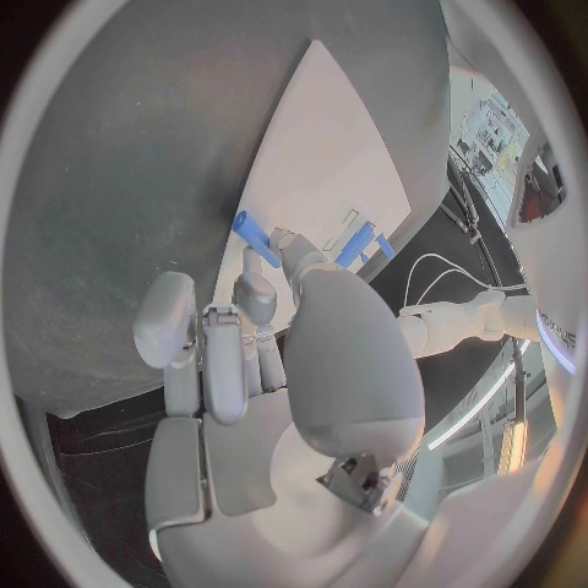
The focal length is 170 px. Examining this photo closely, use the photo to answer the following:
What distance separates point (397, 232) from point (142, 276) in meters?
0.512

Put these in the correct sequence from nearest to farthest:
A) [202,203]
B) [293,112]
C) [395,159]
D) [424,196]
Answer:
[293,112], [202,203], [395,159], [424,196]

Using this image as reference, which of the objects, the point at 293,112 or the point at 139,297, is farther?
the point at 139,297

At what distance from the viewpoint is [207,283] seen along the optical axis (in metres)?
0.156

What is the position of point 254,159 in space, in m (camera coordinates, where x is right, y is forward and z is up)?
(-0.022, 0.093, 0.069)

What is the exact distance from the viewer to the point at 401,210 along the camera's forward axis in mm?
276

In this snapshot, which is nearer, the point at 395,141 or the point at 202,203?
the point at 202,203

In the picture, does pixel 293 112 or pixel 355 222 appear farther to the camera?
pixel 355 222

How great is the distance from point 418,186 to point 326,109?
29.3 centimetres

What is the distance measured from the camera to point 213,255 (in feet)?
0.443

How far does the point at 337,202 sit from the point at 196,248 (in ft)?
0.461

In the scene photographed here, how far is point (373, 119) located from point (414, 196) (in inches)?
10.29

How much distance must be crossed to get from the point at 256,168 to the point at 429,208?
64.1 centimetres

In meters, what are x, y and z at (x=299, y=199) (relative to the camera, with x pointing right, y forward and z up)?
(0.010, 0.132, 0.064)

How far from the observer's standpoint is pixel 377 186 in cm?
17.5

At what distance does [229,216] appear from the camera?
0.116m

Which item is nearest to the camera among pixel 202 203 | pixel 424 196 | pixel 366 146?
pixel 202 203

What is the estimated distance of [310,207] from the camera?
14.6cm

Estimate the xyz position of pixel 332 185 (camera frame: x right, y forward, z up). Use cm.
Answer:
(4.1, 13.9, 8.0)

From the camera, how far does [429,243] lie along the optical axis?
55.4 centimetres

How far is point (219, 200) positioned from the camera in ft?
0.332

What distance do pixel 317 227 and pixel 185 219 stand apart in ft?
0.427

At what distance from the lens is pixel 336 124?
93 millimetres
